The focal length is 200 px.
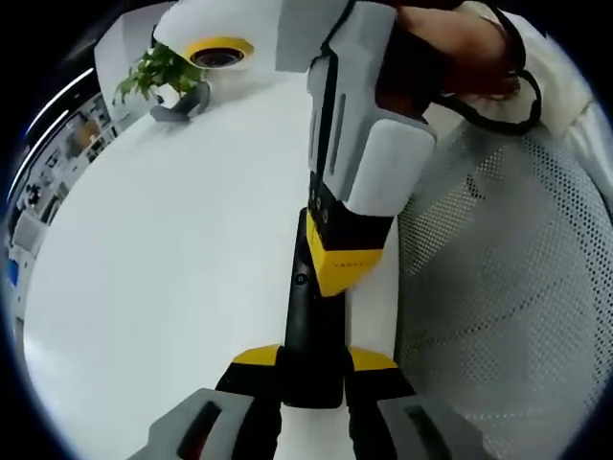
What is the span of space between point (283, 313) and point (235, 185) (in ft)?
0.503

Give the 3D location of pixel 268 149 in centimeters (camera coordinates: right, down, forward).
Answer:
(-6.5, -13.0, 24.8)

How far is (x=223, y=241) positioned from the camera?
17.0cm

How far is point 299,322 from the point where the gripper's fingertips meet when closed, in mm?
13

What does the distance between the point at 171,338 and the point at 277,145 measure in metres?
0.261

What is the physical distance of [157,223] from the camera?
0.182m

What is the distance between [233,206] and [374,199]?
0.170 metres

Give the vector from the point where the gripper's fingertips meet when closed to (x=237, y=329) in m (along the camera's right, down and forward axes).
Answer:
(-0.055, 0.010, 0.006)

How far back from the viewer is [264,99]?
1.269 ft

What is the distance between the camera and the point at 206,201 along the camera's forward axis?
0.197 meters

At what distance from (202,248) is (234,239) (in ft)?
0.108

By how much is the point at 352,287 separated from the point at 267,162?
181 mm

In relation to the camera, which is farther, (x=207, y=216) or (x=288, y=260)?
(x=207, y=216)

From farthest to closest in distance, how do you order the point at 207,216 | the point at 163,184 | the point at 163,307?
the point at 163,184, the point at 207,216, the point at 163,307

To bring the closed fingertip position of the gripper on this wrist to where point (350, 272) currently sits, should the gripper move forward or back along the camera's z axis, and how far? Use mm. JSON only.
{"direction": "back", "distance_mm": 30}

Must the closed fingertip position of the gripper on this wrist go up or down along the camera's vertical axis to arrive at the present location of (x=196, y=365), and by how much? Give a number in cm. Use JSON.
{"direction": "down", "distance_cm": 3.9}

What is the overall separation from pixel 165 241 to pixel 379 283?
21.1 centimetres

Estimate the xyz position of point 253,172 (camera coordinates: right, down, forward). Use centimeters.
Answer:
(-7.6, -8.8, 22.2)

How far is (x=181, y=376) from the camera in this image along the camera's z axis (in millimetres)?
105

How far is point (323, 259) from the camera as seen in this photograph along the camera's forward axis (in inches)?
3.43

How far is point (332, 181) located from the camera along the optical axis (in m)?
0.066

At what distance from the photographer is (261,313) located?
137 millimetres

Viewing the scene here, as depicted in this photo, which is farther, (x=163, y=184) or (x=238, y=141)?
(x=238, y=141)

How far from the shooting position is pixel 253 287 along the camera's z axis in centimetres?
14.8

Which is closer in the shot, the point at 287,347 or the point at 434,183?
the point at 287,347

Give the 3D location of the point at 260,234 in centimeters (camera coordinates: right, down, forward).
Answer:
(-5.0, -1.0, 17.4)

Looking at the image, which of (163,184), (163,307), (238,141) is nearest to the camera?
(163,307)
